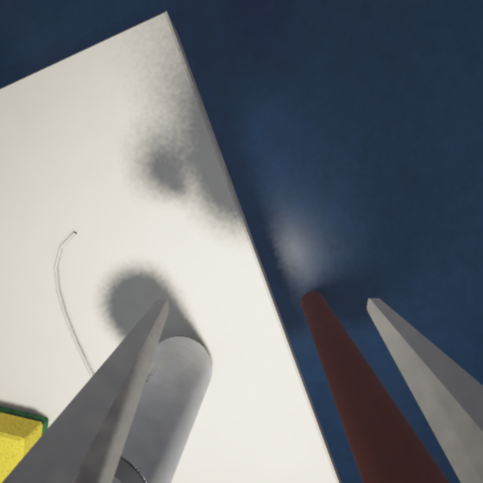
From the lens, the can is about 16.4 centimetres away.
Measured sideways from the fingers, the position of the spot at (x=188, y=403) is 4.4 centimetres to the left.
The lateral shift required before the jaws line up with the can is 5.1 centimetres to the left.
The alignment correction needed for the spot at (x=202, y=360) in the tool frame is 4.2 centimetres to the left and 9.1 centimetres down.
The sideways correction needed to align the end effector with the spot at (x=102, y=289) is 12.9 centimetres to the left.
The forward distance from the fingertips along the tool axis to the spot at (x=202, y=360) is 6.4 centimetres.
